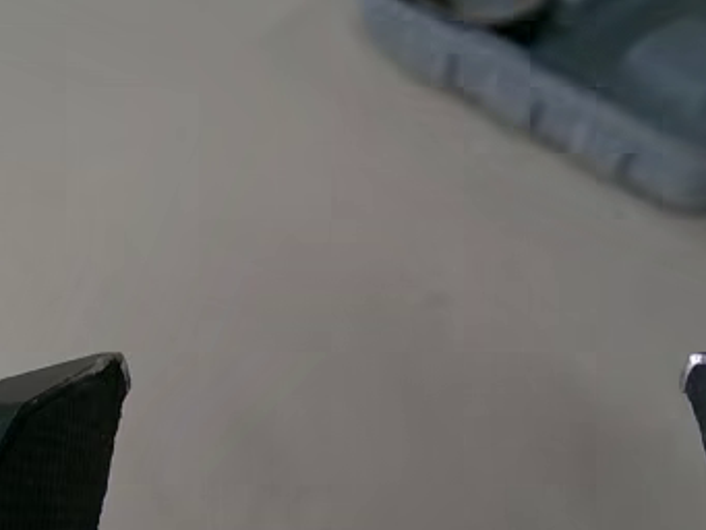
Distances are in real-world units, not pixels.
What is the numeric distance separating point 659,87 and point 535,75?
1.65 inches

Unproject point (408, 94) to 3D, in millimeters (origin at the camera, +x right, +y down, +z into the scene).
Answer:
(14, -45, 217)

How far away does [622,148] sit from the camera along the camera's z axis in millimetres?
195

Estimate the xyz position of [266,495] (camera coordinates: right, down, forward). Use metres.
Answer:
(-0.016, 0.041, 0.143)

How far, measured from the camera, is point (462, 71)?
214 millimetres

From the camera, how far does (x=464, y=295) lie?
0.585 ft

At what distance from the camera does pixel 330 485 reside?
0.481 ft

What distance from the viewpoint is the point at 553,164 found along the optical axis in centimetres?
20.4

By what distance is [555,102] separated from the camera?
20.0 cm

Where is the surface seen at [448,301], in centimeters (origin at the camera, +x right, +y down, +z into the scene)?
(2.0, 0.8, 17.7)

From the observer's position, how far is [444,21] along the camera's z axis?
0.210 metres

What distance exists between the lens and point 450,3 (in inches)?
8.97

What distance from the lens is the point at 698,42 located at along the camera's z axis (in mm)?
229
